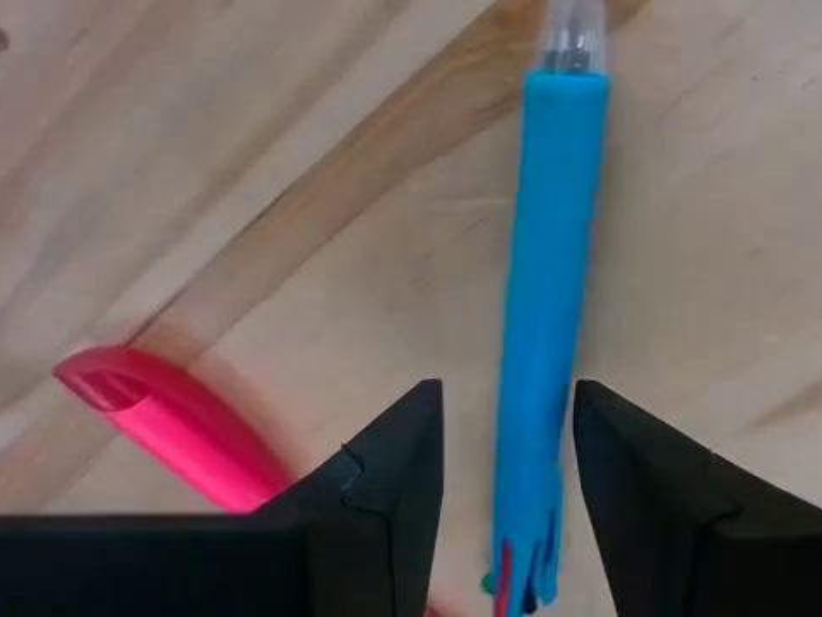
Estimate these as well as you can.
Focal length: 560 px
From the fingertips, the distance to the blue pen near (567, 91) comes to 59 millimeters.
